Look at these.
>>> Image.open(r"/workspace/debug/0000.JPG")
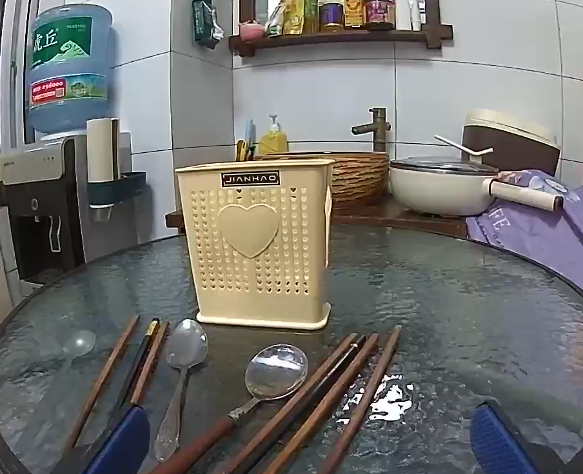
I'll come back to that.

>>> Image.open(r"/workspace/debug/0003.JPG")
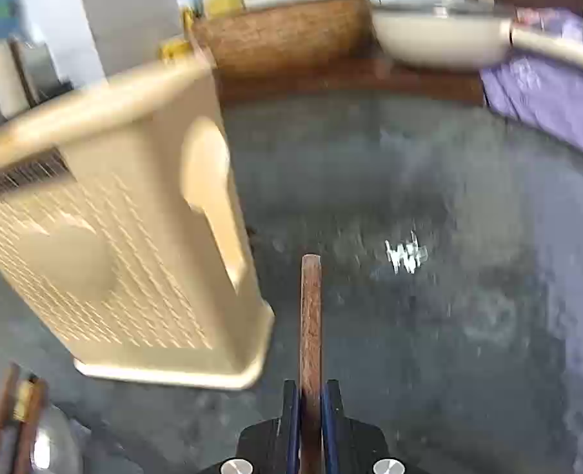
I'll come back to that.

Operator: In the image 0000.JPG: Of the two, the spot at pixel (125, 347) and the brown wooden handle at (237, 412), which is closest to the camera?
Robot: the brown wooden handle at (237, 412)
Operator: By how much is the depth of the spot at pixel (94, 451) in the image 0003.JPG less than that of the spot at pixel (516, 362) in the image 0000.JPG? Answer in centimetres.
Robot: 11.0 cm
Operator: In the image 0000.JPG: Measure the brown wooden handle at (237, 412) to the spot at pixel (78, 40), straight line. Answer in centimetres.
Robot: 111.6 cm
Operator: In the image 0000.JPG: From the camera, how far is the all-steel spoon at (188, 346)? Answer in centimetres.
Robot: 31.6 cm
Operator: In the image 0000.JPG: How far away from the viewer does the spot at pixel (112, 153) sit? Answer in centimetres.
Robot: 95.3 cm
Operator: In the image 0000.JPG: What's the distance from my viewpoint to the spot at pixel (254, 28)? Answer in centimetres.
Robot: 126.5 cm
